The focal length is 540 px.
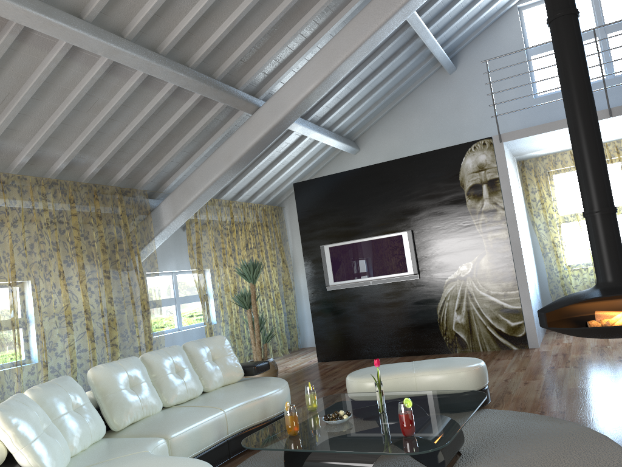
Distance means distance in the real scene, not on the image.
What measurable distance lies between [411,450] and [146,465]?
1.27 meters

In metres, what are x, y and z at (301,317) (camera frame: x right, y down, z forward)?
(-0.17, 1.50, 9.69)

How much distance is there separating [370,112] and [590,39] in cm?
332

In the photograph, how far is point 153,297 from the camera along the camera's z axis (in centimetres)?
1185

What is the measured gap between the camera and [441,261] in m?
6.91

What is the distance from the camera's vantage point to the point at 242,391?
412 centimetres

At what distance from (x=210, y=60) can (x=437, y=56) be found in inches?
145

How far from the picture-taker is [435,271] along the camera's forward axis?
6942mm

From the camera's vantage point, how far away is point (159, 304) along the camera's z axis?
1164cm

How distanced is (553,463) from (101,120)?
4786 millimetres

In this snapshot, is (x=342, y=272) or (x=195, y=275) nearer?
(x=342, y=272)

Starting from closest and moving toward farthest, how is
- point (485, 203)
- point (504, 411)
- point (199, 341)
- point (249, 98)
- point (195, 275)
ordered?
point (504, 411), point (199, 341), point (249, 98), point (485, 203), point (195, 275)

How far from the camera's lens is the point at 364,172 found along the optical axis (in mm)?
7406

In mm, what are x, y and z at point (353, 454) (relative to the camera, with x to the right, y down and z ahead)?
(218, 1125, 2743)

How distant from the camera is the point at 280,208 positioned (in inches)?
634

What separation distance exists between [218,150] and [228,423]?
3714 millimetres

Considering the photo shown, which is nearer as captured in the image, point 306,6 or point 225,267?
point 306,6

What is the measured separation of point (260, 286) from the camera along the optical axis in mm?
20777

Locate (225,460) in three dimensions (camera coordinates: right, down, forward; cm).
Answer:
(-57, 152, 362)

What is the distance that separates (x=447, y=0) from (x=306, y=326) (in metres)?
5.68

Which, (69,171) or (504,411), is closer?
(504,411)

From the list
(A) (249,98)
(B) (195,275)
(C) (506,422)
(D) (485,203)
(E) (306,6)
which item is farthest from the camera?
(B) (195,275)

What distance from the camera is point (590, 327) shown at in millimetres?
3979
